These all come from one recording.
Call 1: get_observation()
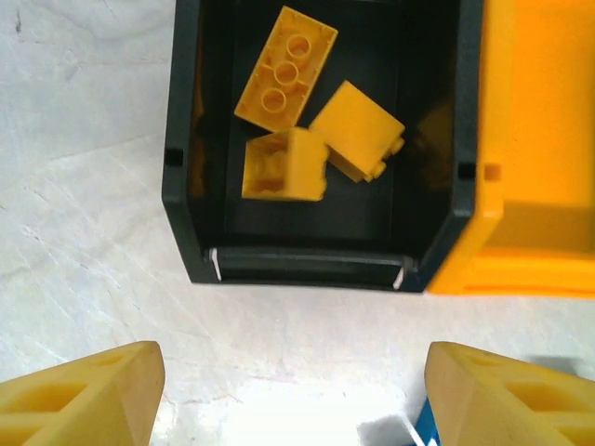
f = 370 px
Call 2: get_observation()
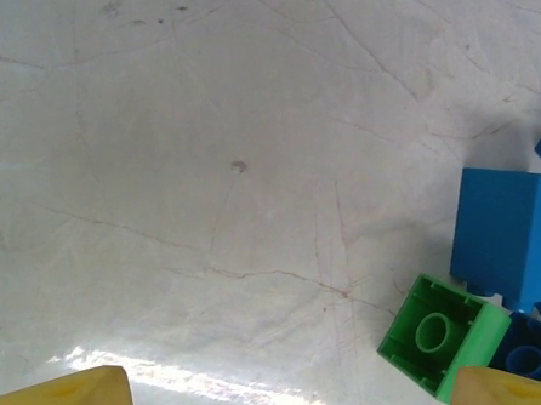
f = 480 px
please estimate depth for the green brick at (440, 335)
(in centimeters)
14.8 centimeters
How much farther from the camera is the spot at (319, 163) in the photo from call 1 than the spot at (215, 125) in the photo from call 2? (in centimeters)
5.1 centimeters
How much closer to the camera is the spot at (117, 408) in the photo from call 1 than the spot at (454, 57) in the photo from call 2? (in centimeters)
8.5 centimeters
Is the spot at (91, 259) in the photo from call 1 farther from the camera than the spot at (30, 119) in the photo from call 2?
yep
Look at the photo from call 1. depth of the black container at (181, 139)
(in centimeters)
13.8 centimeters
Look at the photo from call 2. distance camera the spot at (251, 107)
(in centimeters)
13.5 centimeters
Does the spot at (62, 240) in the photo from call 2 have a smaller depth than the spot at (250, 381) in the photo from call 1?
yep
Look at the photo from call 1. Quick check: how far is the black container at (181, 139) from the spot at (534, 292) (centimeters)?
18.5 centimeters
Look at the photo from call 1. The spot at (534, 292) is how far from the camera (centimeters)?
18.5 centimeters
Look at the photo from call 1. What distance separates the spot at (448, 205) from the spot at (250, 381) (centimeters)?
15.2 centimeters
